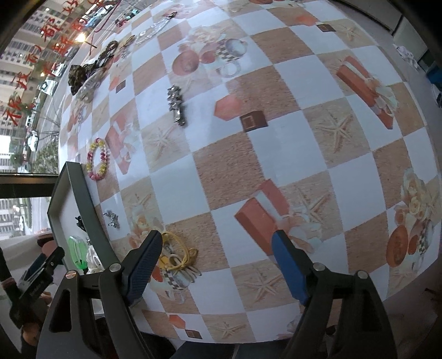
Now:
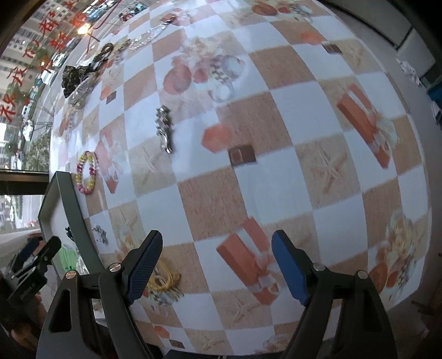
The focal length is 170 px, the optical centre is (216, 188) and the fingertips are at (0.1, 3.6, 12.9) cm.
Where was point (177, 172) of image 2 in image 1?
[191, 143]
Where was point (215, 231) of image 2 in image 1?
[232, 197]
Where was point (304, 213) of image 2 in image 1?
[320, 172]
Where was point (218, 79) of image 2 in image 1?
[224, 58]
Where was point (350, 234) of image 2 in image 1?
[366, 193]
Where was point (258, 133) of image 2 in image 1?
[267, 101]
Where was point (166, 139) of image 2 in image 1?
[179, 113]
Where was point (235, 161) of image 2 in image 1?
[248, 127]
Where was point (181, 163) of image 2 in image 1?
[195, 134]
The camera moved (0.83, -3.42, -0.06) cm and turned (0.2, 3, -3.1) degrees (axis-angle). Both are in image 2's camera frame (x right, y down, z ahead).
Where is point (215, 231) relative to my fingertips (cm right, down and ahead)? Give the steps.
Match in image 1: (232, 197)
Lens distortion: small
Without the rotation = (232, 197) rotated by (-0.2, -3, 3.1) degrees = (223, 198)
Disparity in y = 198 - 231 = -33 px
Pixels from centre = 198 - 188 = 10 px
Depth = (focal length * move down - pixels from centre * move ahead) / disparity = (170 * (-3.42) - 10 * (-0.06)) / (-33) = (-581.4 - (-0.6)) / (-33) = -580.8 / (-33) = 17.6 cm
Right of the camera = (x - centre x) * depth / focal length = (215 - 216) * 17.6 / 170 = -0.1 cm
Down from the camera = (y - centre y) * depth / focal length = (231 - 188) * 17.6 / 170 = 4.5 cm
Offset = (right, down, depth) - fingertips = (-0.1, 4.5, 17.6) - (0.1, 3.6, 12.9) = (-0.2, 0.9, 4.7) cm
If I closed now, would that point be between the fingertips? no
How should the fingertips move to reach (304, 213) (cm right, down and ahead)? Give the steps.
Match in image 1: (320, 172)
Lens distortion: too large to triangulate
Depth by eye: about 14.9 cm
Right of the camera: about 8.6 cm
Down from the camera: about 2.4 cm
Offset = (right, down, depth) - fingertips = (8.6, 2.4, 14.9) - (0.1, 3.6, 12.9) = (8.5, -1.2, 2.0) cm
If I closed now, would that point be between the fingertips? no
